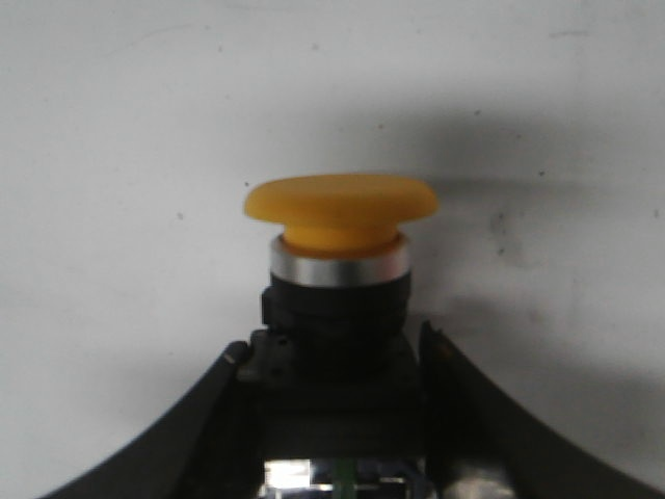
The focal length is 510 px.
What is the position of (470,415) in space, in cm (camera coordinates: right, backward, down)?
(2.2, -8.0, 2.8)

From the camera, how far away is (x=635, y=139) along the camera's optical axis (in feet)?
0.44

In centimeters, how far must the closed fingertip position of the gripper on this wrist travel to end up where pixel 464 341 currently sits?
4.6

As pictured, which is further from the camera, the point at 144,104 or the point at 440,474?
the point at 144,104

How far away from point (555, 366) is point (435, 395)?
0.06 metres

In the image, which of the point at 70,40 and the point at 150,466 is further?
the point at 70,40

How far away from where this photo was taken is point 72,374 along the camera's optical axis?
0.531 ft

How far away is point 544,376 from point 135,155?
0.436 ft

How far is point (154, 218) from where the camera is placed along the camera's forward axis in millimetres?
153

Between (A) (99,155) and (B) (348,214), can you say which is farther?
(A) (99,155)

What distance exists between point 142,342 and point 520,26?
0.14 meters

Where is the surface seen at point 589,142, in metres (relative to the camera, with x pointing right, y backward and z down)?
(0.068, -0.135, -0.025)

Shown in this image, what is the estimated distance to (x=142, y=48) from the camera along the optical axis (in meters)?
0.15

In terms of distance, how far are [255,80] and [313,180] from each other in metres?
0.05

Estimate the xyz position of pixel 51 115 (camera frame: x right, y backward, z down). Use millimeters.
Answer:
(-82, -153, -36)

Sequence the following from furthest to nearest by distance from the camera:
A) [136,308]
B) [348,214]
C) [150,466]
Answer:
[136,308] > [348,214] > [150,466]

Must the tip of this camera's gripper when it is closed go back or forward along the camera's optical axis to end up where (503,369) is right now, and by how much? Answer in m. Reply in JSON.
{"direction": "forward", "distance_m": 0.028}

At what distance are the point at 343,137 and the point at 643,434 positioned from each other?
116mm

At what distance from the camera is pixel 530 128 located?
0.449 feet

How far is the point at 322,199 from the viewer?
0.09 metres

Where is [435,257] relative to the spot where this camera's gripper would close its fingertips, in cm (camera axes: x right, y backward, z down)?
(2.7, -2.7, -2.6)

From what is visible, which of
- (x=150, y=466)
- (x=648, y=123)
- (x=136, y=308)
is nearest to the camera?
(x=150, y=466)

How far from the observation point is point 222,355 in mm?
106

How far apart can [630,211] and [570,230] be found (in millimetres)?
15

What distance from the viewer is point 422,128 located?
140mm

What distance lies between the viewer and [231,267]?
15.1cm

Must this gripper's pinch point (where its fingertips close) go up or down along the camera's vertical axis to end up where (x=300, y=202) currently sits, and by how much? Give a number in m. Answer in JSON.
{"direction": "up", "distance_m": 0.038}
